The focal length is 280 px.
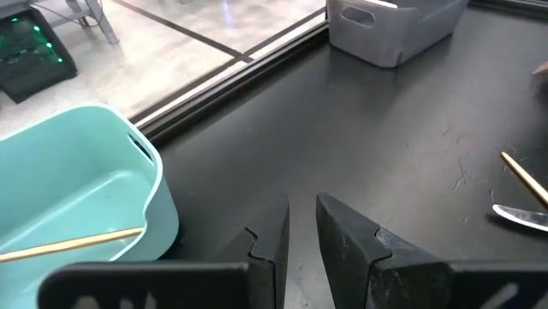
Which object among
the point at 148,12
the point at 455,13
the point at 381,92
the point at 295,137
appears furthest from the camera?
the point at 148,12

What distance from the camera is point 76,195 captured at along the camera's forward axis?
27.5cm

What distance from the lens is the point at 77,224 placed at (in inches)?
10.07

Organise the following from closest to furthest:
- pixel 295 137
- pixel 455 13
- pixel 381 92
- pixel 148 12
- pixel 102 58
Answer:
pixel 295 137
pixel 381 92
pixel 455 13
pixel 102 58
pixel 148 12

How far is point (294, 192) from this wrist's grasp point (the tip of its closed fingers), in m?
0.15

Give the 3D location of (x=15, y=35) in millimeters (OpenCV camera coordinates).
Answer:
(-1729, -804, 1825)

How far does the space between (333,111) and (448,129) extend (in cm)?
12.6

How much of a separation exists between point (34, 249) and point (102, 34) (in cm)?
301.4

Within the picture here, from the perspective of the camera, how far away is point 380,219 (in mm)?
237

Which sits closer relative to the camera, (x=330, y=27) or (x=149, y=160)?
(x=149, y=160)

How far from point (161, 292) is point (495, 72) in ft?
1.49

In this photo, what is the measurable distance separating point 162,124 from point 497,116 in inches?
14.88

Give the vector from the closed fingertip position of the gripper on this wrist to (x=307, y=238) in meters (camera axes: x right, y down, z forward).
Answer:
(0.016, 0.048, 0.121)

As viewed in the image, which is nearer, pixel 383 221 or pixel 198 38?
pixel 383 221

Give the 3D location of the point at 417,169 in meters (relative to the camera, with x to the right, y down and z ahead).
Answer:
(0.136, 0.012, 0.267)

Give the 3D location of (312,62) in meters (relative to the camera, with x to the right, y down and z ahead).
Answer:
(0.054, -0.141, 0.411)

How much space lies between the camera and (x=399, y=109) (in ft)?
1.07

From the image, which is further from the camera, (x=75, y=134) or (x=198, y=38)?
(x=198, y=38)

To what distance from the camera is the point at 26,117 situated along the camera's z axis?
6.016 feet

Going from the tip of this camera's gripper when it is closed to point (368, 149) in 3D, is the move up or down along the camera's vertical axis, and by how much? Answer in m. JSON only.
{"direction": "up", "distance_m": 0.027}

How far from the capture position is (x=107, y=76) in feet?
6.80

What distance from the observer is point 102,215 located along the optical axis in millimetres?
260

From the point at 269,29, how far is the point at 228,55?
0.48 m

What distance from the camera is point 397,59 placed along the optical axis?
1.230ft

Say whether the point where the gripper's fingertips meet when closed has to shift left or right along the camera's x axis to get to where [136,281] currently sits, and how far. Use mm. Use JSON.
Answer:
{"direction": "left", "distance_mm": 28}

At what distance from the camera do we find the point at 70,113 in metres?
0.24

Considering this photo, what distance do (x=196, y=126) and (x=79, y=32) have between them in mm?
3130
